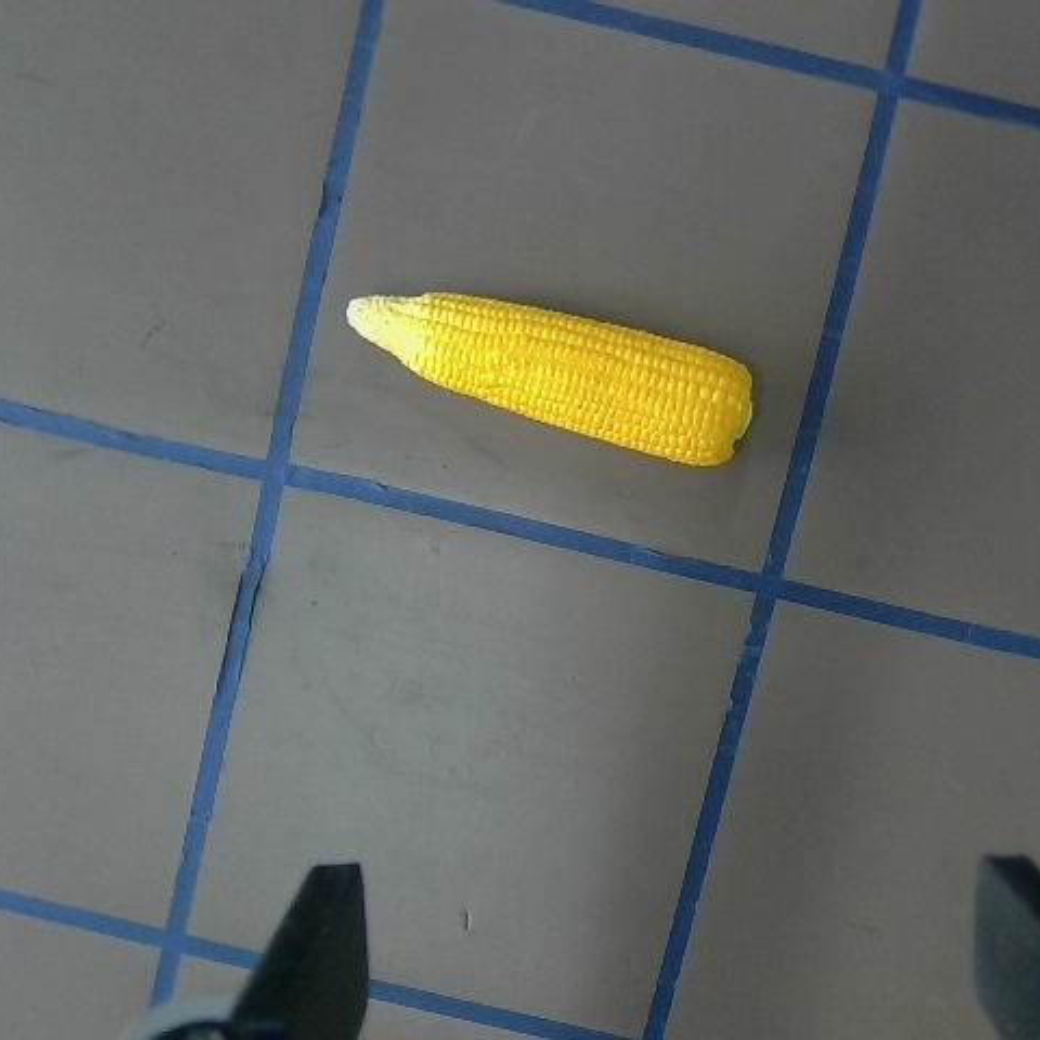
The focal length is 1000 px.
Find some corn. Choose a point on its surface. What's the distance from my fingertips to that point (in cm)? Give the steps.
Where the fingertips would meet: at (661, 883), depth ~ 16.0 cm
Corn: at (629, 388), depth ~ 42.5 cm
Ahead = object depth - fingertip depth = 42.5 - 16.0 = 26.5 cm
Right of the fingertips ~ 0.6 cm
Down from the fingertips ~ -11.3 cm
Distance = sqrt(ahead**2 + right**2 + down**2) = sqrt(26.5**2 + 0.6**2 + (-11.3)**2) = 28.8 cm
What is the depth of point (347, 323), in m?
0.471
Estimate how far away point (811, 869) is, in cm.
48.6
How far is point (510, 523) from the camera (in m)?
0.477
